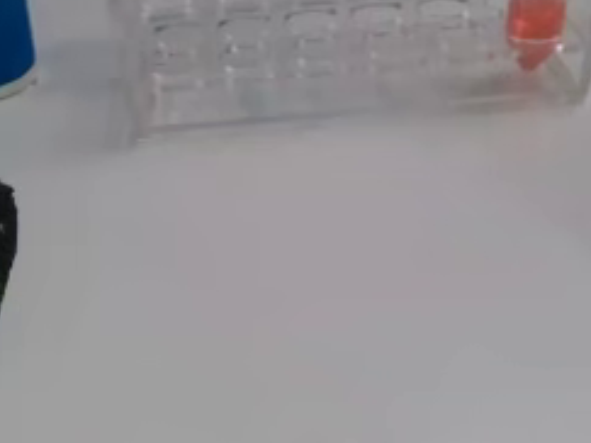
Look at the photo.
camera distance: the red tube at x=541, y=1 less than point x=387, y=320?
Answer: no
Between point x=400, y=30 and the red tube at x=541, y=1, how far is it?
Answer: about 6.7 cm
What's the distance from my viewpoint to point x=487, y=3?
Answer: about 38.8 cm
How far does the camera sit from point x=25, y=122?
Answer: about 43.2 cm
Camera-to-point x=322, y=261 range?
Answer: about 33.3 cm
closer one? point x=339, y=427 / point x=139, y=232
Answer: point x=339, y=427
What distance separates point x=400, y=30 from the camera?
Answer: about 39.3 cm
